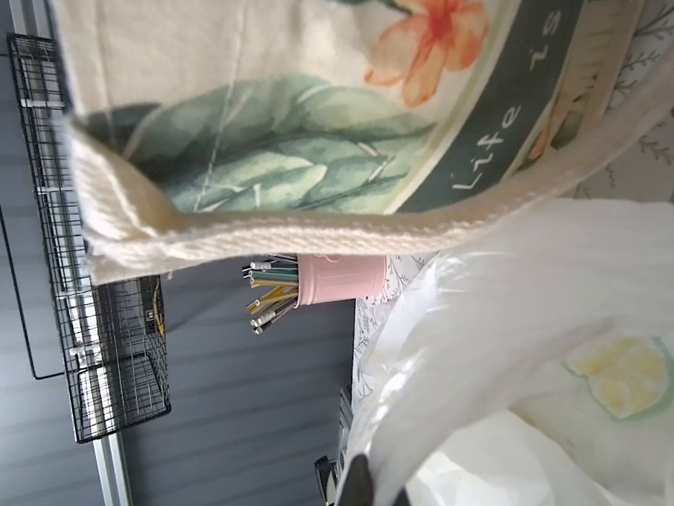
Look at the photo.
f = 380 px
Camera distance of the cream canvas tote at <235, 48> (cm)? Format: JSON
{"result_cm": 7.4}
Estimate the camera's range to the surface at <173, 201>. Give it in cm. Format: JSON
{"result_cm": 9.7}
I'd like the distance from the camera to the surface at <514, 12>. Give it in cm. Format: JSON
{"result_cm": 10.6}
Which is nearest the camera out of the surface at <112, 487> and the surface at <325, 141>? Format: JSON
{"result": "surface at <325, 141>"}
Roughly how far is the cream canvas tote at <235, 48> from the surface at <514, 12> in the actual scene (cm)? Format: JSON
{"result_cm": 8.3}
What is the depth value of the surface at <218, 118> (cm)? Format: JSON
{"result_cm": 8.7}
